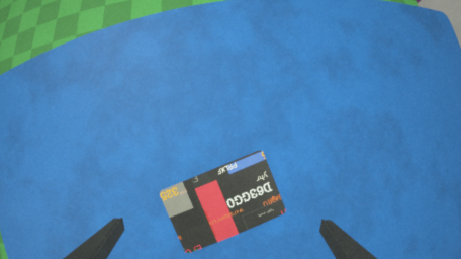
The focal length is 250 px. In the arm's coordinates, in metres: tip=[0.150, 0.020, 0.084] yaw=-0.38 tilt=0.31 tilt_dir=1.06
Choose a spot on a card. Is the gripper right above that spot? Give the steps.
Card: at (222, 201)
Spot straight below the gripper: (218, 207)
Gap right in the image ≈ 0.003 m
Gap up in the image ≈ 0.003 m
Image right, in the arm's axes = (cos(yaw), sin(yaw)) = (cos(-0.38), sin(-0.38)) = (0.929, -0.371)
Image up, in the arm's axes = (-sin(yaw), cos(yaw)) = (0.371, 0.929)
Move = gap right · image right + gap up · image up = 0.003 · (0.929, -0.371) + 0.003 · (0.371, 0.929) = (0.004, 0.002) m
Target = tip + move = (0.150, 0.020) + (0.004, 0.002) = (0.154, 0.022) m
Length of the move = √(0.004² + 0.002²) = 0.004 m
Lined up (within 0.02 m)? 0.004 < 0.02, so yes
